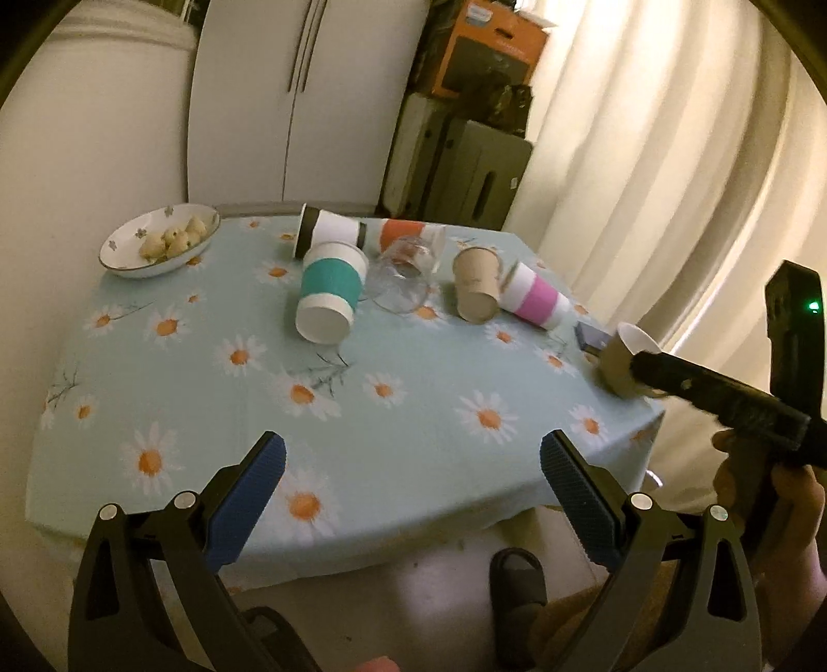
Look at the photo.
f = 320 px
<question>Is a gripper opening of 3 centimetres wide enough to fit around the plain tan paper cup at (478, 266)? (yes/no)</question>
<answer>No</answer>
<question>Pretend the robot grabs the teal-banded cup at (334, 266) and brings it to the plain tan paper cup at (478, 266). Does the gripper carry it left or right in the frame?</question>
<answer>Right</answer>
